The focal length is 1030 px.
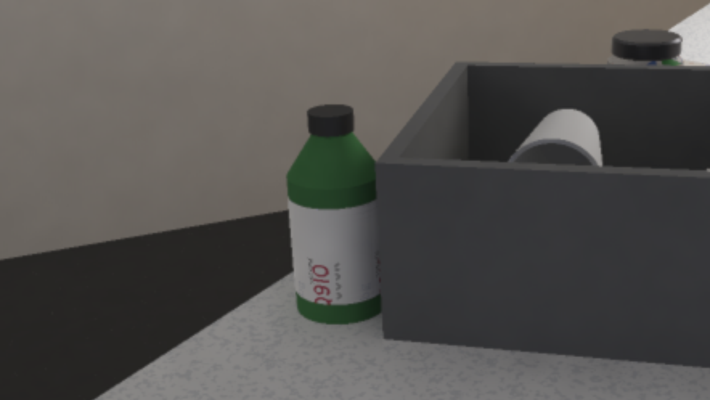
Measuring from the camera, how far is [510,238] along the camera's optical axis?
613mm

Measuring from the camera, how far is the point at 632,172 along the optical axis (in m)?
0.581

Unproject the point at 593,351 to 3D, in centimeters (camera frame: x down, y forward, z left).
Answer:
(9.2, 62.4, -14.6)

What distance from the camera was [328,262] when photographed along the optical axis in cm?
66.8

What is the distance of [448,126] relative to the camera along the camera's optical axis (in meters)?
0.776

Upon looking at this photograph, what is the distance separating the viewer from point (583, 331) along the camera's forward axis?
0.621m

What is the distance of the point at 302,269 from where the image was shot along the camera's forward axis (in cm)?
68.1

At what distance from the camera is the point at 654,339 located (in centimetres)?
61.0

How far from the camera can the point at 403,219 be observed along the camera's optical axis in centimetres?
62.8

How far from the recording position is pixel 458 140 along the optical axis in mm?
818

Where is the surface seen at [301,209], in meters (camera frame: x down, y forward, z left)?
(0.006, 0.664, 0.035)
